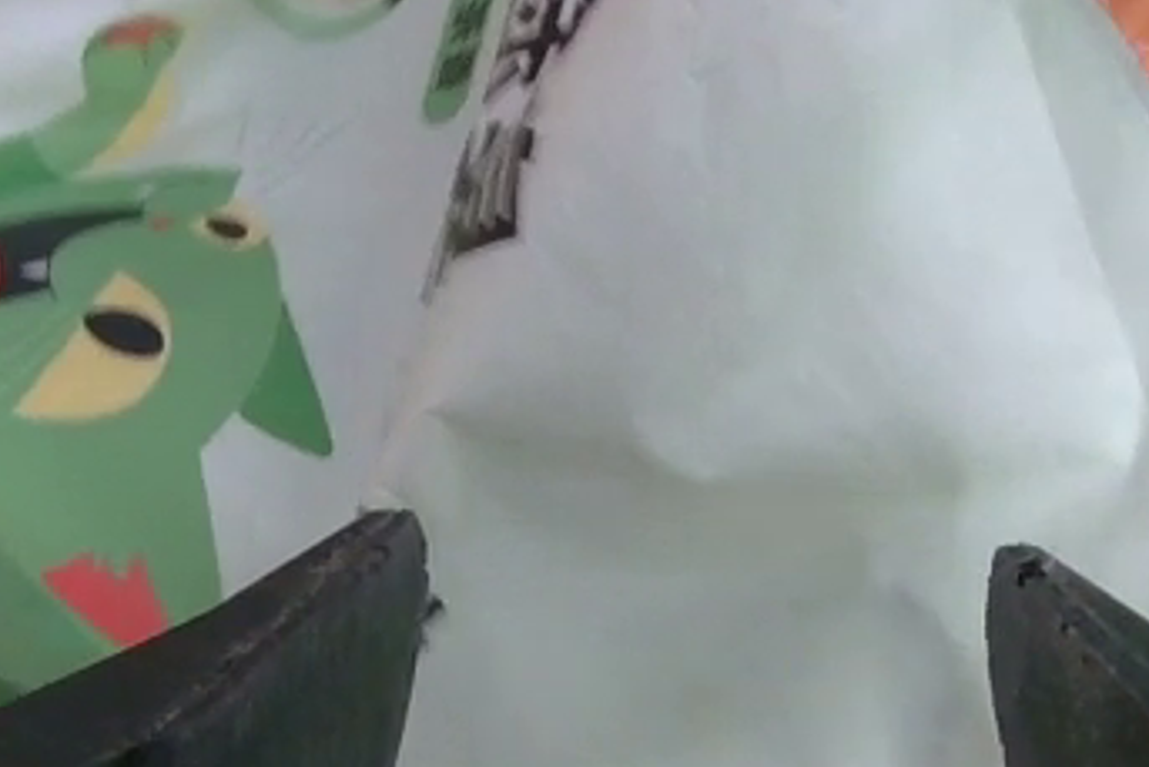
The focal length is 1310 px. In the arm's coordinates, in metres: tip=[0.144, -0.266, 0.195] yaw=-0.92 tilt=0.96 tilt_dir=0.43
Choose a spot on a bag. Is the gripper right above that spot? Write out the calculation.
Bag: pixel (829, 286)
Where the gripper would land: (681, 555)
Offset right in the image: about 0.011 m
Offset up in the image: about 0.031 m
Image right, in the arm's axes = (cos(yaw), sin(yaw)) = (cos(-0.92), sin(-0.92)) = (0.606, -0.796)
Image up, in the arm's axes = (-sin(yaw), cos(yaw)) = (0.796, 0.606)
Move = offset right * image right + offset up * image up = 0.011 * (0.606, -0.796) + 0.031 * (0.796, 0.606) = (0.031, 0.010) m
New position = tip + move = (0.144, -0.266) + (0.031, 0.010) = (0.175, -0.256) m
Distance to move = sqrt(0.031^2 + 0.010^2) = 0.033 m
Lined up (within 0.02 m)? 0.033 >= 0.02, so no
